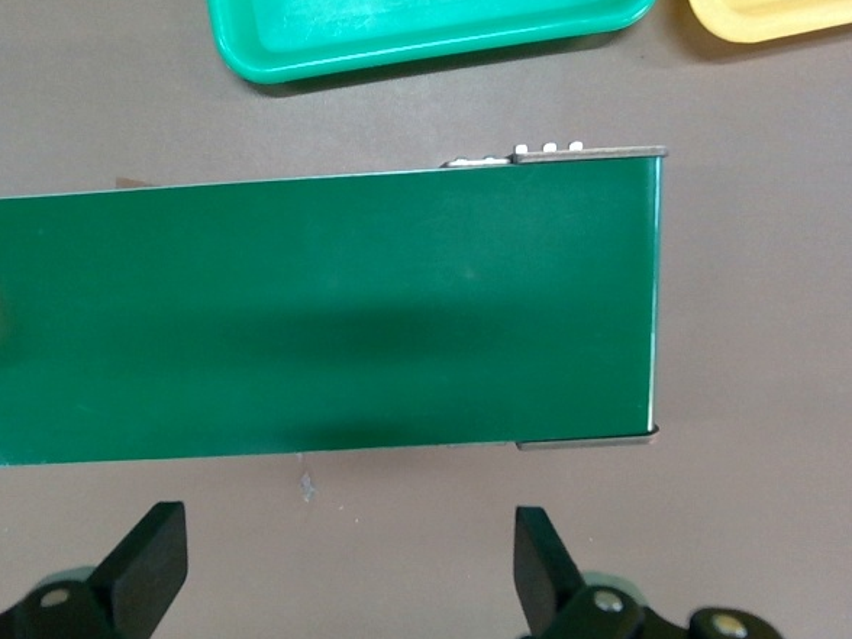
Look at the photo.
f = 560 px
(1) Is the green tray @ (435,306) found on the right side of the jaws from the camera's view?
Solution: Yep
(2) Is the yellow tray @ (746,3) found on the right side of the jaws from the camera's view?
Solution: Yep
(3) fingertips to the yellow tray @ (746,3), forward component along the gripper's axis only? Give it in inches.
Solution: It's 7 inches.
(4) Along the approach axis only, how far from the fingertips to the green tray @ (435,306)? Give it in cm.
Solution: Approx. 14 centimeters.
